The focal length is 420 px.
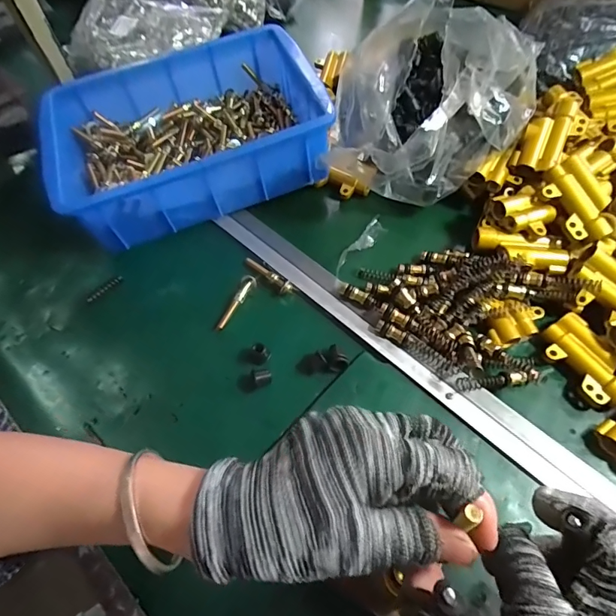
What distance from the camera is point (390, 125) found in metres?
0.465

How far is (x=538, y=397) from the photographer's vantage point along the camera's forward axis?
0.380m

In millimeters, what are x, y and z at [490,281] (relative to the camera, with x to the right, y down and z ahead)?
(178, -26, 413)

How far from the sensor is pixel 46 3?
0.734 meters

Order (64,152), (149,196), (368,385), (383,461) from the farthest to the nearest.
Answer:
(64,152) > (149,196) > (368,385) > (383,461)

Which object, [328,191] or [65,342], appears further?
[328,191]

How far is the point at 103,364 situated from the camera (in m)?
0.410

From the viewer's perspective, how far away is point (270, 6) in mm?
689

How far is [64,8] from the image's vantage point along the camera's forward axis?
76.9 cm

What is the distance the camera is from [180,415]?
1.235 ft

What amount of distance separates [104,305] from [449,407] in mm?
358

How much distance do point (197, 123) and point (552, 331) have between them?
1.521ft

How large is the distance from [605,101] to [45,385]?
672 millimetres

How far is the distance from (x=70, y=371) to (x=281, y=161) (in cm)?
29.7

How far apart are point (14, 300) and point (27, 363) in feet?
0.306

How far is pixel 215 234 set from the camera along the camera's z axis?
0.479 metres

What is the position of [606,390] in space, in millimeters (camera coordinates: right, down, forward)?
(258, 71, 366)

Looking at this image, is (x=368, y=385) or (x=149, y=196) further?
(x=149, y=196)

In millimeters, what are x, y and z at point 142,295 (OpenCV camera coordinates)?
(-181, -14, 462)

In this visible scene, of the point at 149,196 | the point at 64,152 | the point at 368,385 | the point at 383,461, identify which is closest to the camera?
the point at 383,461

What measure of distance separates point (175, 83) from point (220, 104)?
0.058m

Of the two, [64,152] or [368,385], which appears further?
[64,152]

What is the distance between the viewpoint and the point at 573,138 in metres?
0.455
